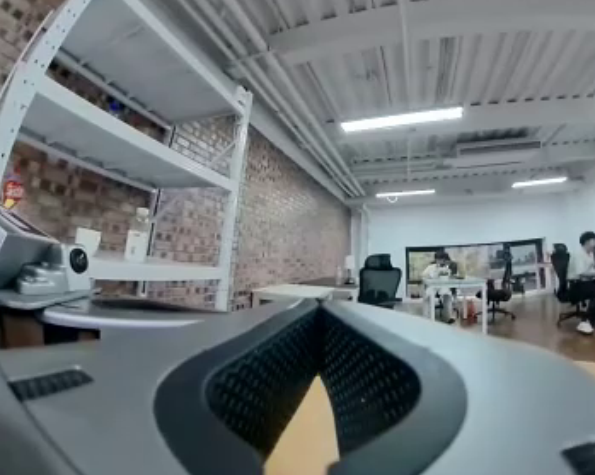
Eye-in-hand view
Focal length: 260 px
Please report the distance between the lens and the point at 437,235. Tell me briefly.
About 4.48 metres.
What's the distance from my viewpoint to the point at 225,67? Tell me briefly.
1.79 metres.
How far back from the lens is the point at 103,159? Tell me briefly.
Roughly 0.95 metres.
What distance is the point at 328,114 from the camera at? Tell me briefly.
Maybe 2.98 metres.
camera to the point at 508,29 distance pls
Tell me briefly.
1.03 metres, roughly.
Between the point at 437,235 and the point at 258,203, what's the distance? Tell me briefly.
roughly 3.63 metres
